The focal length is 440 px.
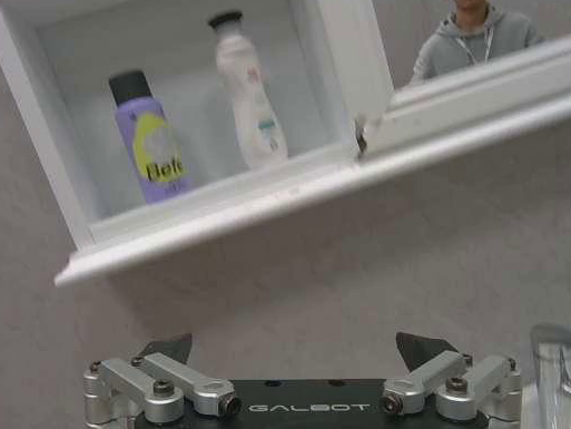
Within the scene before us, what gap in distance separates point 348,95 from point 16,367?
40.4cm

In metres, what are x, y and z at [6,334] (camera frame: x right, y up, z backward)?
(-0.273, -0.117, -0.409)

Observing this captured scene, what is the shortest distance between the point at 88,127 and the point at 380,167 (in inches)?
10.05

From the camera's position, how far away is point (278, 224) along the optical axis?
423mm

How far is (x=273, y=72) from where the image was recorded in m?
0.413

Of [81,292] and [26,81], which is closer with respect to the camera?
[26,81]

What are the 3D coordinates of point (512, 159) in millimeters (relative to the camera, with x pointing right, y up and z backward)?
(232, 55, -456)

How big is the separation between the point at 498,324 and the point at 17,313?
498mm

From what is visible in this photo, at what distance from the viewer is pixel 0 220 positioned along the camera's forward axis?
39.9cm

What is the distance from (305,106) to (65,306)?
300 millimetres

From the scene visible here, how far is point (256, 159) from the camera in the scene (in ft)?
1.218

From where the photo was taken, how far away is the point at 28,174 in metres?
0.398

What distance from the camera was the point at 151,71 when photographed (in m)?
0.393

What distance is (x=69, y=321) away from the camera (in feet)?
1.354

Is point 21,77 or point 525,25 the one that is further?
point 525,25

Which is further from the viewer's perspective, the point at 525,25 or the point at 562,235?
the point at 562,235

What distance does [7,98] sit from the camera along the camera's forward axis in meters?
0.390

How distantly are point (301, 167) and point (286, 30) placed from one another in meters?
0.140

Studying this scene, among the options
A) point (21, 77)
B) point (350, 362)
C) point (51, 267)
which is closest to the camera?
point (21, 77)

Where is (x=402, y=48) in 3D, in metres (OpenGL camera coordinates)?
(0.103, 0.146, -0.396)

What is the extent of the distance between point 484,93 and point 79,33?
0.342 meters

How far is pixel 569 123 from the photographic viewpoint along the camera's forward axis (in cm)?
46.2

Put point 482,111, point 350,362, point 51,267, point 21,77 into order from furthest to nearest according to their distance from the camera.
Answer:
point 350,362 → point 51,267 → point 482,111 → point 21,77
